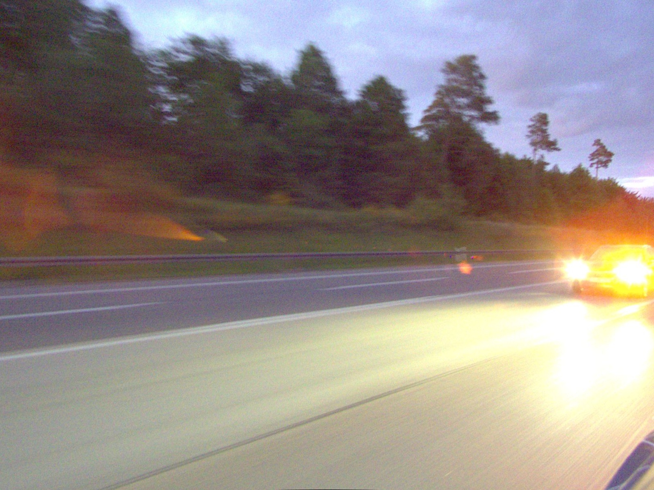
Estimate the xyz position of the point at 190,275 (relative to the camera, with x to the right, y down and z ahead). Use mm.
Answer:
(-5500, 1196, 16361)

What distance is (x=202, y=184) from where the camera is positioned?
30259mm

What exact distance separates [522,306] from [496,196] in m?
65.9

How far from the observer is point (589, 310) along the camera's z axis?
8863mm

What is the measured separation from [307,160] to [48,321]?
3372 cm

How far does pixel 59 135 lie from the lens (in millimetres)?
28000

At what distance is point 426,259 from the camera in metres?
26.6

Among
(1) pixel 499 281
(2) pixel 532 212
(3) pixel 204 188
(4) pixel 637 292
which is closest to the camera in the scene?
(4) pixel 637 292

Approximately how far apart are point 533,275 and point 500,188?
55064 millimetres

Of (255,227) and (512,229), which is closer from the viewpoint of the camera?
(255,227)

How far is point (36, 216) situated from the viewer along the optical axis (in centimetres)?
1824

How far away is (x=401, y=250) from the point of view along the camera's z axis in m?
26.2

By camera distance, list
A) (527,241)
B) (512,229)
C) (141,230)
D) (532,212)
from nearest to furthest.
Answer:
(141,230)
(527,241)
(512,229)
(532,212)

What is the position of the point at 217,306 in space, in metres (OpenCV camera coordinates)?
(-2.44, 1.33, 9.09)

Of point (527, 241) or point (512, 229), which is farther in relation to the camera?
point (512, 229)

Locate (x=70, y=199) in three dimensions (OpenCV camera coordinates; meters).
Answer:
(-12.63, -2.16, 20.04)

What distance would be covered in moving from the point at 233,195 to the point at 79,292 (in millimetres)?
21292

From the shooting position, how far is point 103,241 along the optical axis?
1889 centimetres

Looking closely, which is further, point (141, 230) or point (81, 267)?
point (141, 230)

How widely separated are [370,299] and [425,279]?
6444 millimetres

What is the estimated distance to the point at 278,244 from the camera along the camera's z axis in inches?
954

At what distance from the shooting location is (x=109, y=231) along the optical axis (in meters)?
19.5

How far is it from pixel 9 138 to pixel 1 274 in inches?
585
